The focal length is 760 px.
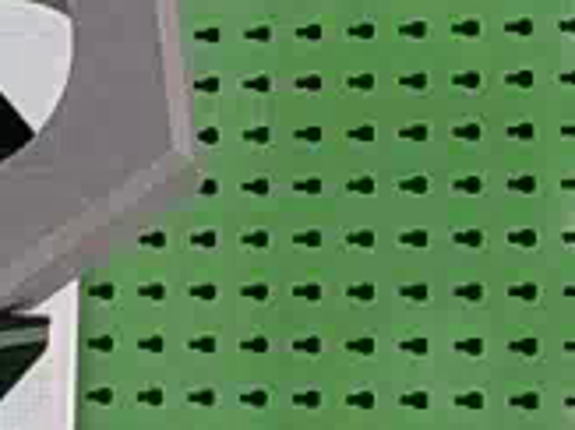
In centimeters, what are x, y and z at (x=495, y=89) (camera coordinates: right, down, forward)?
(19.3, -11.6, 69.6)

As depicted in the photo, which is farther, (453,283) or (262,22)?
(262,22)

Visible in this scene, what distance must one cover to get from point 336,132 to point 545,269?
0.752ft

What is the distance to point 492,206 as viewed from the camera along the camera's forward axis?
26.96 inches

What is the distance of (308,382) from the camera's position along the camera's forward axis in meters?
0.693

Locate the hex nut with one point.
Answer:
(104, 19)

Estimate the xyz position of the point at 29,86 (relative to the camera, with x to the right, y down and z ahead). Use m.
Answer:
(-0.218, -0.109, 0.675)

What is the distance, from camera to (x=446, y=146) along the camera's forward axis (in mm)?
698

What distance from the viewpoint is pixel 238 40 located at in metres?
0.742

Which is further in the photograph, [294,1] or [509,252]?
[294,1]

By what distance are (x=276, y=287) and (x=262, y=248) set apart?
0.039m

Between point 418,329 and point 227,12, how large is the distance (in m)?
0.352

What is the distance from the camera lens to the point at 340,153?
2.342 ft

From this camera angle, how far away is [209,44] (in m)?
0.749

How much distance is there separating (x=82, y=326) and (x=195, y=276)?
119 mm

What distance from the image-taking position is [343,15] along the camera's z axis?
728mm

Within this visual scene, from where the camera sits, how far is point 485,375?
2.191ft
